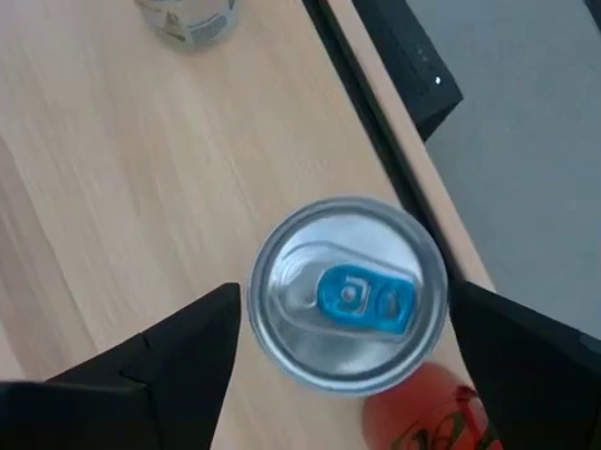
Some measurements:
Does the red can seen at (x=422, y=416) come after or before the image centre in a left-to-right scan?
After.
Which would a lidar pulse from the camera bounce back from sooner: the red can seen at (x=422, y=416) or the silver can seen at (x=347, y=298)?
The silver can.
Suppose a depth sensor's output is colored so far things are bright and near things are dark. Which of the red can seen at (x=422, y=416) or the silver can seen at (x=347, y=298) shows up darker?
The silver can.
